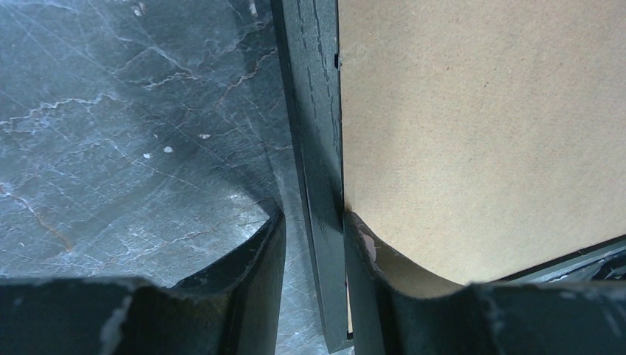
<question>Seen from the camera, which is farther off, the surface at (x=464, y=212) or the surface at (x=102, y=127)?</question>
<answer>surface at (x=464, y=212)</answer>
<question>Does the surface at (x=472, y=146) sit beyond the 30 cm mark from the camera? Answer yes or no.</question>
<answer>no</answer>
<question>What's the straight distance from the surface at (x=102, y=127) over to the surface at (x=8, y=218)? In cm, please. A rough figure will do. Leave out the unit.</question>
<answer>5</answer>
<question>Could you figure out which of the surface at (x=322, y=273) and the surface at (x=8, y=218) is farther away?</question>
<answer>surface at (x=322, y=273)</answer>
<question>Can you see whether the surface at (x=308, y=84) or the surface at (x=142, y=329) is farther from the camera?</question>
<answer>surface at (x=308, y=84)</answer>
